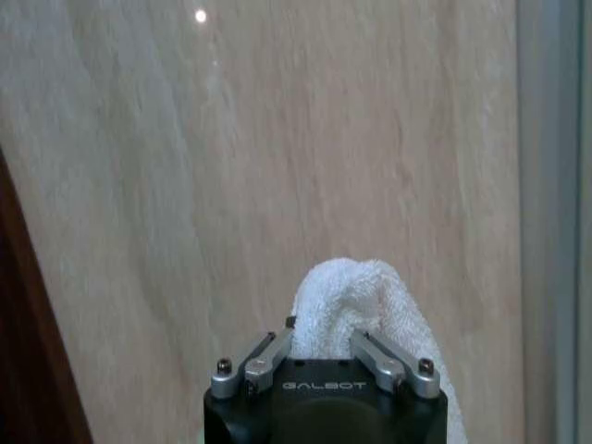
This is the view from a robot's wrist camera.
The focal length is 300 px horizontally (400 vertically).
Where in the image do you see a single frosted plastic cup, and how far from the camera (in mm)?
Not in the image
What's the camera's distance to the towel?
169 mm
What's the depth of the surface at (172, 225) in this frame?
299 mm
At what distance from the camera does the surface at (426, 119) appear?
301 mm
